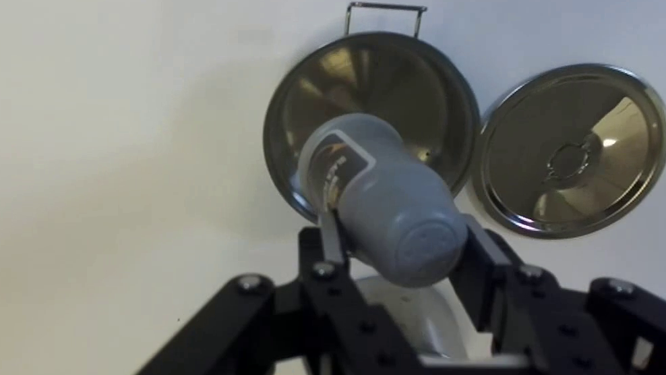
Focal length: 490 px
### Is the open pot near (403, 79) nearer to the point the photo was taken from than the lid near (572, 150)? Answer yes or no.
Yes.

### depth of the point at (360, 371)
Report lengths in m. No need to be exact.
0.09 m.

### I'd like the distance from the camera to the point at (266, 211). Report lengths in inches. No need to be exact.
12 in.

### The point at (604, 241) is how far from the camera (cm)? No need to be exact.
30 cm.

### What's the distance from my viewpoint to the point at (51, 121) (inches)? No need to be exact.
11 in.

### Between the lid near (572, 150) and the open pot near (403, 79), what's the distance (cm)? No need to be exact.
11 cm.

